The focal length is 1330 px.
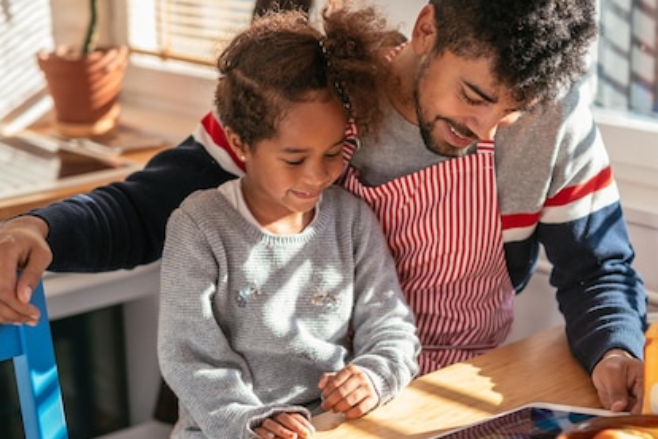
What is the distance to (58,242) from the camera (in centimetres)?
168

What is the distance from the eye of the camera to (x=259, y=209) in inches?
68.3

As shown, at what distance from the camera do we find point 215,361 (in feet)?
5.40

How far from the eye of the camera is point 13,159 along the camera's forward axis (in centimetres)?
262

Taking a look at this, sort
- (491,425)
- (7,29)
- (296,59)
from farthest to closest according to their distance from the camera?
1. (7,29)
2. (296,59)
3. (491,425)

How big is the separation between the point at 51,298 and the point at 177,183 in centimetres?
56

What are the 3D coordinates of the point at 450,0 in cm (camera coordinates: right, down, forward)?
(15, -26, 161)

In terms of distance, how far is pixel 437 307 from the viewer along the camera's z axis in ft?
6.16

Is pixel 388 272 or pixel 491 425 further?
pixel 388 272

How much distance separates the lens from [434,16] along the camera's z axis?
5.43ft

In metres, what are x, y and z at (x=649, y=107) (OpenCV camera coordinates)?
(0.54, -0.19, 2.24)

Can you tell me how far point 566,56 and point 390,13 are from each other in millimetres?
773

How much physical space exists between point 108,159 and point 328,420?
120 centimetres

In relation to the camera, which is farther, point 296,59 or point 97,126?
point 97,126

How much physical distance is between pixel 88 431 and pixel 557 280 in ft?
3.66

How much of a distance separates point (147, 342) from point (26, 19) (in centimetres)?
82

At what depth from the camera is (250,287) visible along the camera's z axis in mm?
1691

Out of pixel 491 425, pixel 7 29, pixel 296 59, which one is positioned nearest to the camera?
pixel 491 425

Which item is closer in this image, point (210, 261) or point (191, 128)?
point (210, 261)

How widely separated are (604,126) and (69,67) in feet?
3.79

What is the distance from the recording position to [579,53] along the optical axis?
5.22 feet

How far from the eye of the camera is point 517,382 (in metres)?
1.61

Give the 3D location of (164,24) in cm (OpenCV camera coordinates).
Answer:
(-37, -44, 305)
